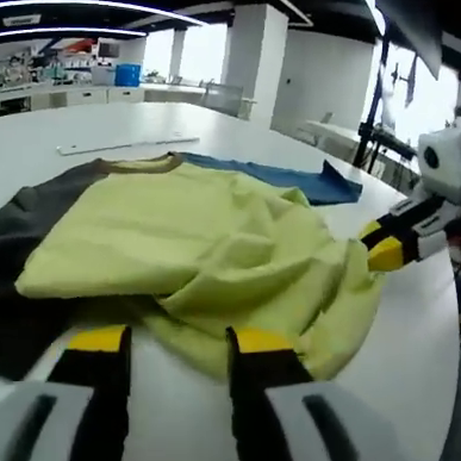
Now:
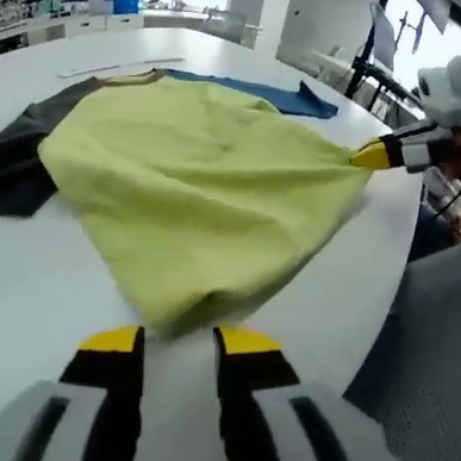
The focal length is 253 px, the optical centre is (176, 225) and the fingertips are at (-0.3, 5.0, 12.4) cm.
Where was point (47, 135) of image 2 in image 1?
[41, 239]
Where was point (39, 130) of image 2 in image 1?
[31, 231]
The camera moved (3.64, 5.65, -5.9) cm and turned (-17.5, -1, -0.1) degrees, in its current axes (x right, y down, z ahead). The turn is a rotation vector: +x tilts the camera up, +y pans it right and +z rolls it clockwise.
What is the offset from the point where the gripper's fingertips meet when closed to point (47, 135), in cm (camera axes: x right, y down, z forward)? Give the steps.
In image 1: (41, 239)
Lens distortion: too large to triangulate
Depth by eye ≈ 23.2 cm
Right of the camera ≈ -13.8 cm
Down from the camera ≈ -9.6 cm
From the fingertips = (right, down, depth) - fingertips = (-13.8, -9.6, 23.2) - (-0.3, 5.0, 12.4) = (-13.5, -14.6, 10.8) cm
Would closing now pinch that exact spot? no
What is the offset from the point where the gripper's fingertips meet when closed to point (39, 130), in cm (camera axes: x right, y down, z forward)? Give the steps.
In image 1: (31, 231)
Lens distortion: too large to triangulate
Depth by eye ≈ 23.7 cm
Right of the camera ≈ -15.1 cm
Down from the camera ≈ -10.5 cm
From the fingertips = (right, down, depth) - fingertips = (-15.1, -10.5, 23.7) - (-0.3, 5.0, 12.4) = (-14.8, -15.5, 11.3) cm
Would closing now pinch that exact spot? no
